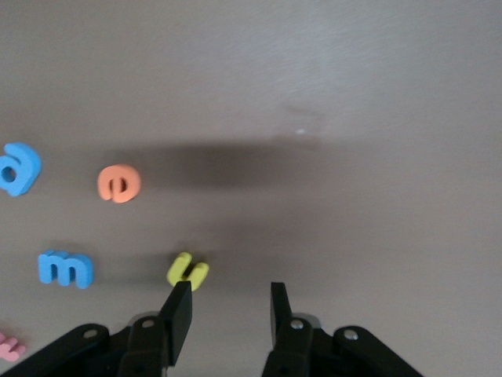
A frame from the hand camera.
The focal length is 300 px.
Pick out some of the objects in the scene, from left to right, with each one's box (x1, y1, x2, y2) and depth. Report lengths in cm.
- blue foam letter: [0, 142, 42, 196]; 20.0 cm
- blue foam letter: [38, 251, 93, 289]; 22.0 cm
- orange foam letter: [97, 164, 141, 203]; 20.1 cm
- yellow foam letter: [166, 252, 209, 291]; 21.4 cm

